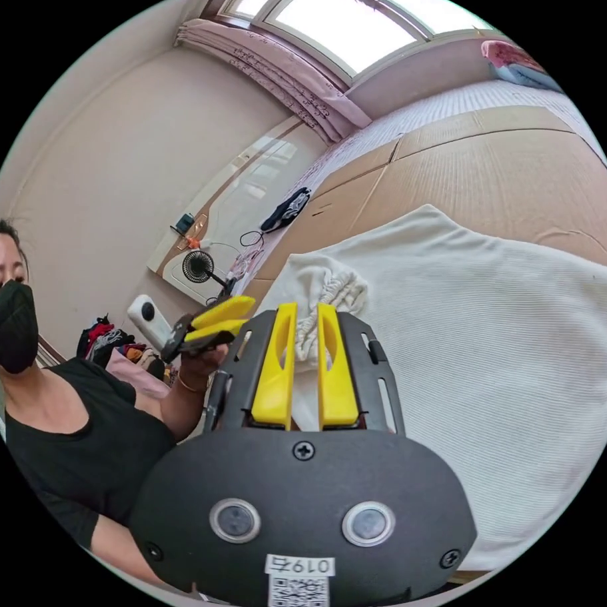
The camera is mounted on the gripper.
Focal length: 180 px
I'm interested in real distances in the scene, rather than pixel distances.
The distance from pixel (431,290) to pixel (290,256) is 54 cm.
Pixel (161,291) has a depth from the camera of 176 cm.
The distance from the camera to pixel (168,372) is 167 cm.
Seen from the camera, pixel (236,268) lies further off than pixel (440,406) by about 155 cm.
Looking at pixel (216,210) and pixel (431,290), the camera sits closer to pixel (431,290).
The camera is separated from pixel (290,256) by 71 cm.
